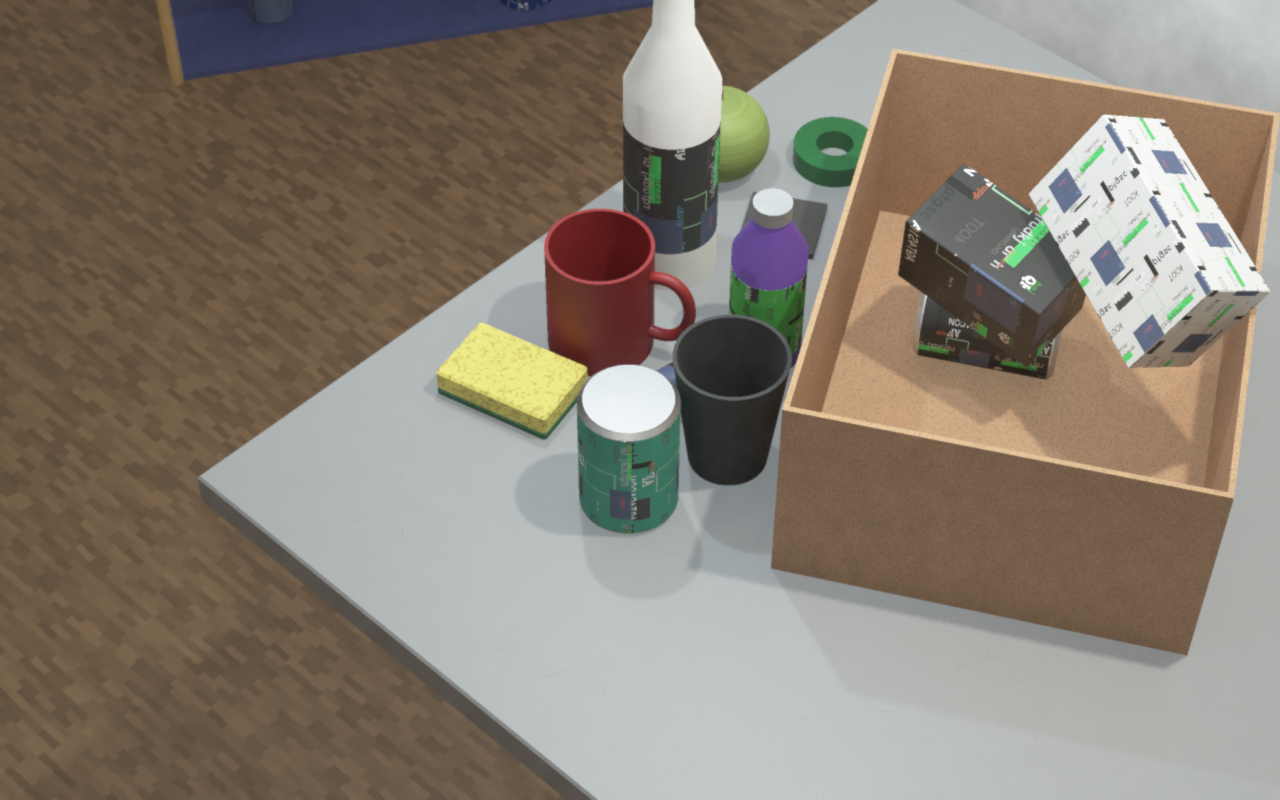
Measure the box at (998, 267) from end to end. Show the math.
Physical span ≈ 14.2 cm
Edge pixels: (917, 209), (1071, 319)
Span in the image = √((1071 − 917)² + (319 − 209)²) = 189 px
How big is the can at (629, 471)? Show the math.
Physical span ≈ 12.5 cm
Edge pixels: (629, 365), (629, 533)
Span in the image = 533 − 365 = 168 px
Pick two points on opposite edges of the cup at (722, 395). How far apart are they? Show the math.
Physical span ≈ 12.5 cm
Edge pixels: (702, 477), (742, 315)
Span in the image = √((742 − 702)² + (477 − 315)²) = 167 px
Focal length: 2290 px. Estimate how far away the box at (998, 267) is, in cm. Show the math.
Distance from the camera = focal length × physical span ÷ span in the image = 2290 × 14.2 ÷ 189 = 172.1 cm
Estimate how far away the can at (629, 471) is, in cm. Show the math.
Distance from the camera = focal length × physical span ÷ span in the image = 2290 × 12.5 ÷ 168 = 170.4 cm
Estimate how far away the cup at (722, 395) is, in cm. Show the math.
Distance from the camera = focal length × physical span ÷ span in the image = 2290 × 12.5 ÷ 167 = 171.4 cm
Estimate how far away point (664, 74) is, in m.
1.71
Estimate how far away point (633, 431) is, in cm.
160.4
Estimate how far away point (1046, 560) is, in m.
1.58
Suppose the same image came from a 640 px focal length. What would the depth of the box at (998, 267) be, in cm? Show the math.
Distance from the camera = focal length × physical span ÷ span in the image = 640 × 14.2 ÷ 189 = 48.1 cm
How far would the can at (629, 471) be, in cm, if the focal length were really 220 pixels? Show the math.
Distance from the camera = focal length × physical span ÷ span in the image = 220 × 12.5 ÷ 168 = 16.4 cm
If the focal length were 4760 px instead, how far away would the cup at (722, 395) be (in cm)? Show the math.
Distance from the camera = focal length × physical span ÷ span in the image = 4760 × 12.5 ÷ 167 = 356.3 cm
